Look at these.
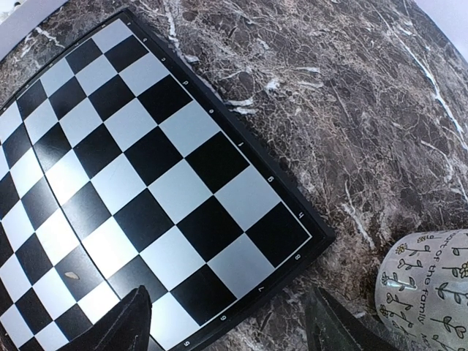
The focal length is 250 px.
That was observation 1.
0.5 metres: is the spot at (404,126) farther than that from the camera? No.
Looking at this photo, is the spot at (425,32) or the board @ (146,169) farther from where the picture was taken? I think the spot at (425,32).
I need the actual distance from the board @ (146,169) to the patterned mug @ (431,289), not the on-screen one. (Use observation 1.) About 0.198 metres apart.
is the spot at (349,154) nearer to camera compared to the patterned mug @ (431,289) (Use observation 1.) No.
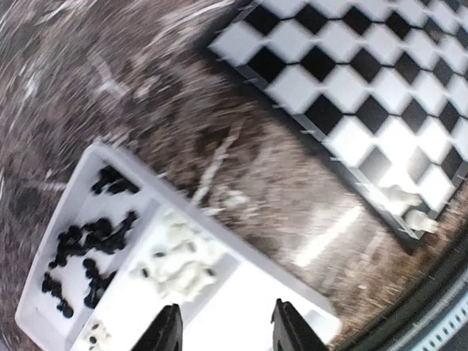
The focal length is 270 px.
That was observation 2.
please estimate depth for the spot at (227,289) Its depth is about 0.246 metres.
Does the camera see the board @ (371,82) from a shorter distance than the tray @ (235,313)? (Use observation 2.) Yes.
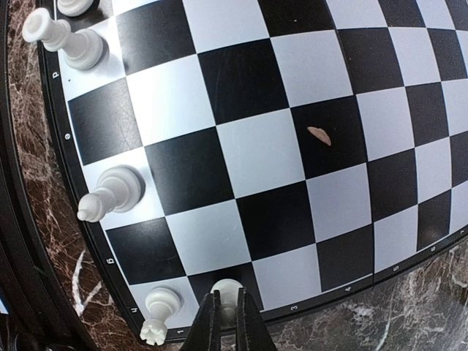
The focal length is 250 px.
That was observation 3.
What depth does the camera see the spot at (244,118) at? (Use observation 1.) Approximately 0.192 metres.
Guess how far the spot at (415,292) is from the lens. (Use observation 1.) Its depth is about 0.115 metres.
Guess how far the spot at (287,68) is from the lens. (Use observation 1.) Roughly 0.204 metres.
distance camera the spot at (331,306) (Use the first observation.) Close to 0.074 metres.
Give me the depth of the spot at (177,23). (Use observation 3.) Approximately 0.092 metres.
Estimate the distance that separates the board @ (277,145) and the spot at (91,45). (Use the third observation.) I get 0.090 metres.
